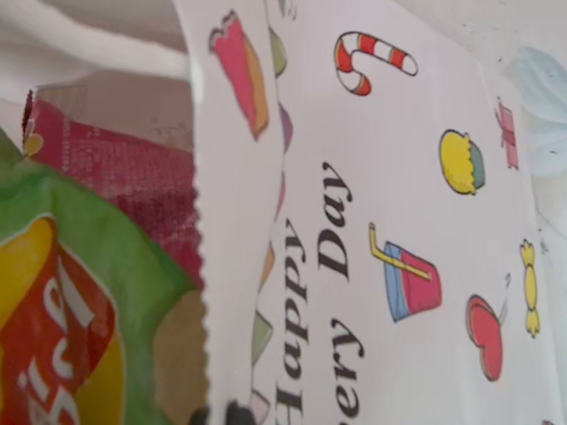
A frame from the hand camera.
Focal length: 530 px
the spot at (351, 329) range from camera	6.0 inches
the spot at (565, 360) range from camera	13.0 inches
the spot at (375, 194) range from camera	6.9 inches
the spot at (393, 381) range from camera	6.5 inches
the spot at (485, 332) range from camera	8.6 inches
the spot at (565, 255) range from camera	13.3 inches
